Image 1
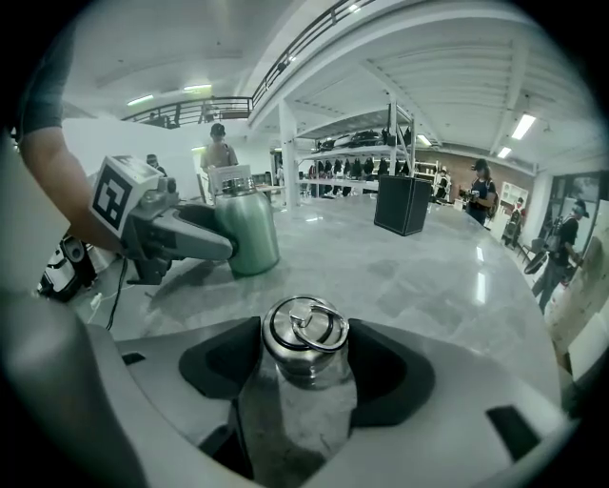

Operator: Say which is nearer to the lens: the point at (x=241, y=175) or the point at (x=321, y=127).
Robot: point at (x=241, y=175)
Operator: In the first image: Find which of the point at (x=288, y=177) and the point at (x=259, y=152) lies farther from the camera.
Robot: point at (x=259, y=152)
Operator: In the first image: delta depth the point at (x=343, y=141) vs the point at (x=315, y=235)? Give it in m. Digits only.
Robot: 1.29
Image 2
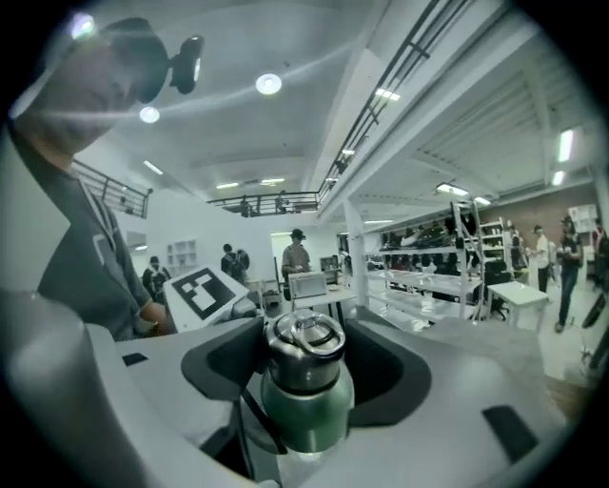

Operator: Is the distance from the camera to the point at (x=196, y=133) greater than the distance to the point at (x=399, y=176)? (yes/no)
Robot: Yes.
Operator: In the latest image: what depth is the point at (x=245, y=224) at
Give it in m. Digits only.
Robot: 3.74
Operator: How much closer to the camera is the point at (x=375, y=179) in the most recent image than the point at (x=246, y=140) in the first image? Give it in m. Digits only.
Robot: 2.64
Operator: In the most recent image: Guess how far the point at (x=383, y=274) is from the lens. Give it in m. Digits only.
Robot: 2.47
